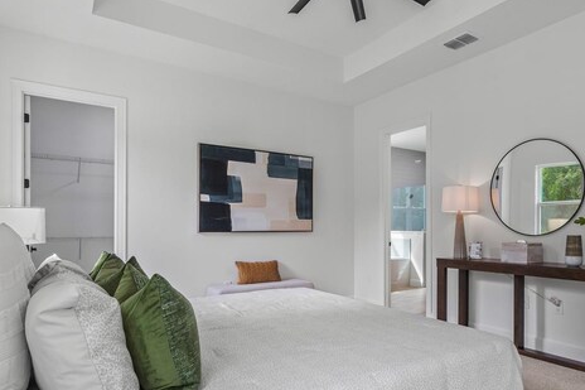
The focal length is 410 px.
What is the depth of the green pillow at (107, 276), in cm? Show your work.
Endpoints: (117, 255), (100, 286)
True span ≈ 15.9 cm
Apparent span = √((117 − 100)² + (286 − 255)²) = 35 px
Depth = focal length × true span / apparent span = 410 × 15.9 / 35 = 186.3 cm
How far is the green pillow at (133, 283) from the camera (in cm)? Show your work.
Endpoints: (113, 295), (144, 271)
True span ≈ 15.1 cm
Apparent span = √((144 − 113)² + (295 − 271)²) = 39 px
Depth = focal length × true span / apparent span = 410 × 15.1 / 39 = 158.7 cm
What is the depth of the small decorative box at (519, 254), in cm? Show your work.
Endpoints: (500, 252), (543, 252)
True span ≈ 36.2 cm
Apparent span = 543 − 500 = 43 px
Depth = focal length × true span / apparent span = 410 × 36.2 / 43 = 345.2 cm
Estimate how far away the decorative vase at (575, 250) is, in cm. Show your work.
Endpoints: (573, 234), (573, 265)
True span ≈ 24.1 cm
Apparent span = 265 − 234 = 31 px
Depth = focal length × true span / apparent span = 410 × 24.1 / 31 = 318.7 cm
